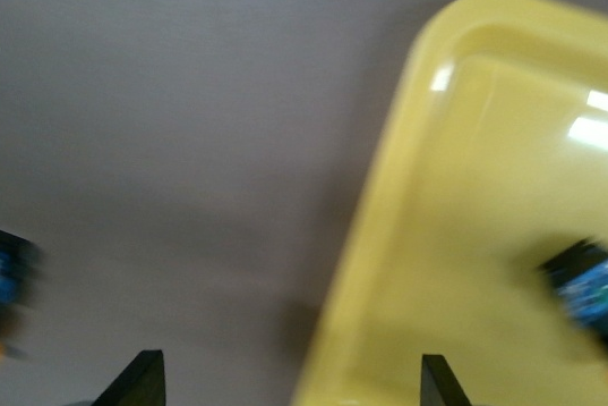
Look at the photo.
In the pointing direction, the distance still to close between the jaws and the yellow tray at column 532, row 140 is 7.5 cm.
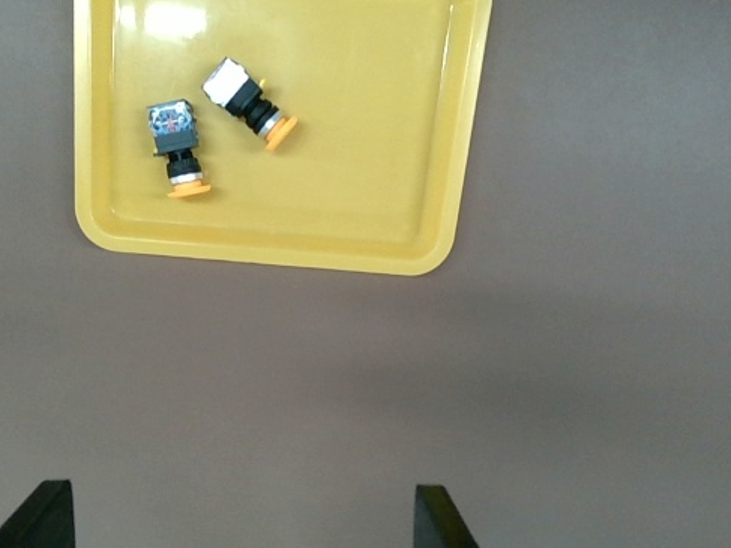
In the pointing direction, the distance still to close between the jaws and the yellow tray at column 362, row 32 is 35.9 cm.
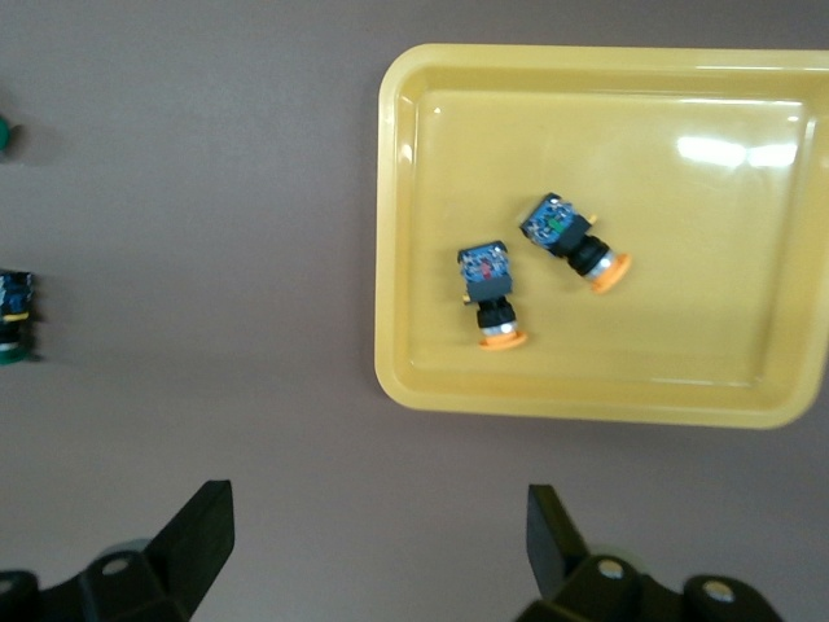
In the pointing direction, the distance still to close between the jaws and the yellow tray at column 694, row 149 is 21.9 cm.
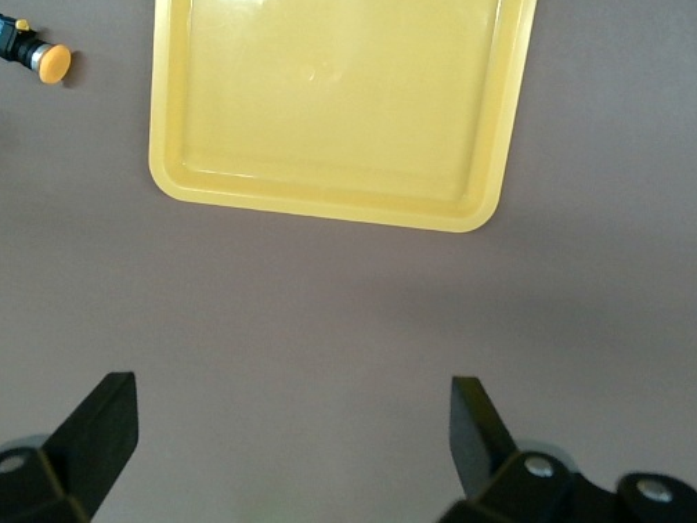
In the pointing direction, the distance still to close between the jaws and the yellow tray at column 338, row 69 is 36.3 cm.
